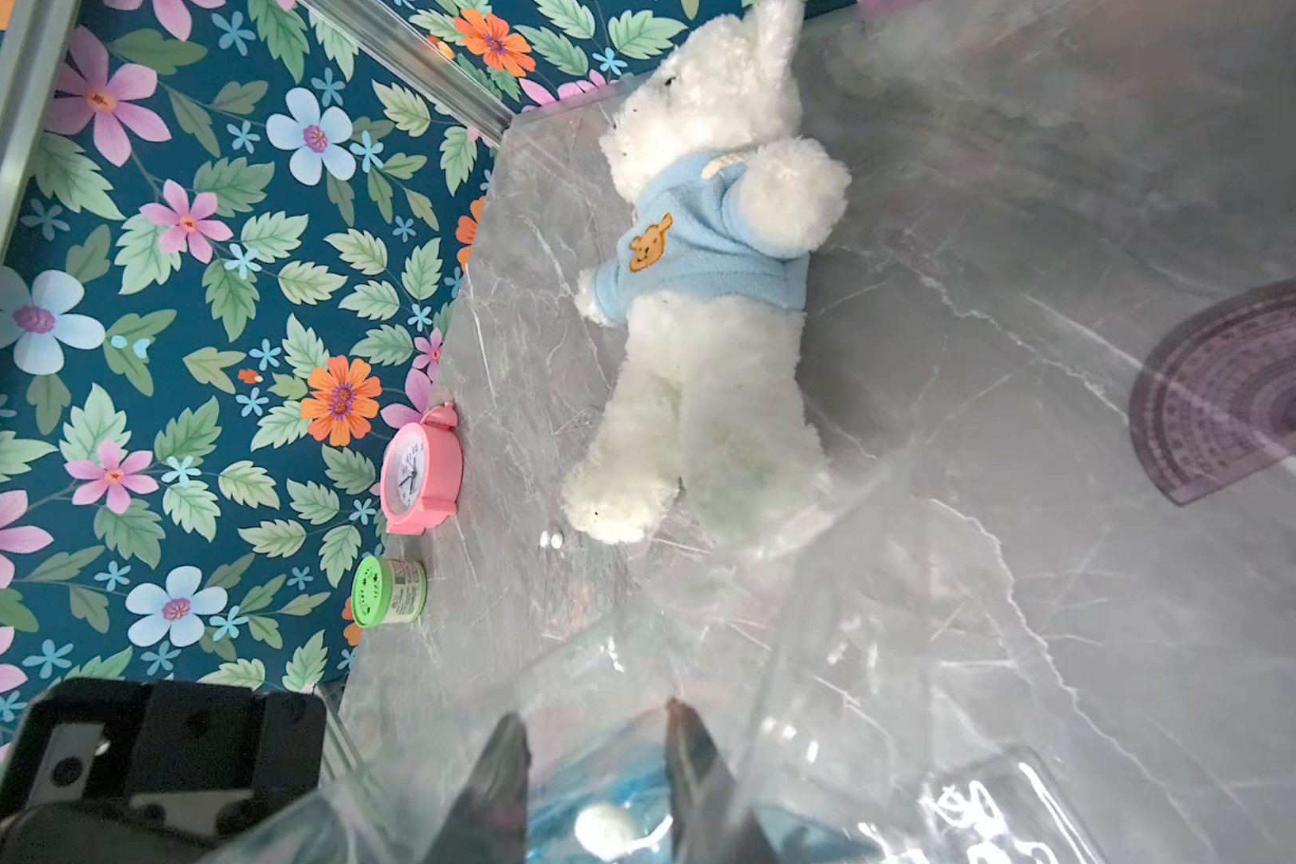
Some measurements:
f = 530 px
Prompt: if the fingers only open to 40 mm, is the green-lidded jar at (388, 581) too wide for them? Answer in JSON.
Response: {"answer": true}

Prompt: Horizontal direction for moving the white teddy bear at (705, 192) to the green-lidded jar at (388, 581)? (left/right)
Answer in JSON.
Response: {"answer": "left"}

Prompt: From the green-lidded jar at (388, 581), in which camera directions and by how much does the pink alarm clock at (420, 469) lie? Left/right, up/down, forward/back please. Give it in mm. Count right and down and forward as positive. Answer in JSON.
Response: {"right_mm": 31, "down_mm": -108, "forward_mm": 9}

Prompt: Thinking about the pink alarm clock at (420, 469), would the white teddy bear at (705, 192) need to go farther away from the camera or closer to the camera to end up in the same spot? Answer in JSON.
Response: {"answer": "farther"}

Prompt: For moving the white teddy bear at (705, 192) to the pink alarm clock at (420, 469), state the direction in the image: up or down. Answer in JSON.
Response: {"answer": "down"}

